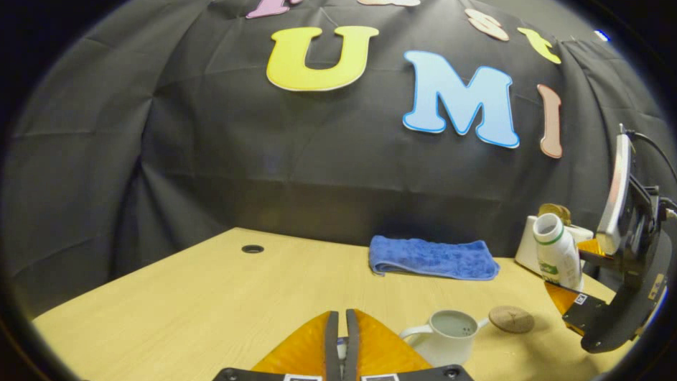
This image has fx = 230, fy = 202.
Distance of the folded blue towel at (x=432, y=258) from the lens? approx. 51.2 cm
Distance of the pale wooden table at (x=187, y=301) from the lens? approx. 26.5 cm
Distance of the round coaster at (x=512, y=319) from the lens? approx. 24.7 cm
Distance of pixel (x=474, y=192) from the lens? approx. 59.9 cm
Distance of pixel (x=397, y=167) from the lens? approx. 62.2 cm
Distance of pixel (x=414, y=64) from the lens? approx. 60.0 cm
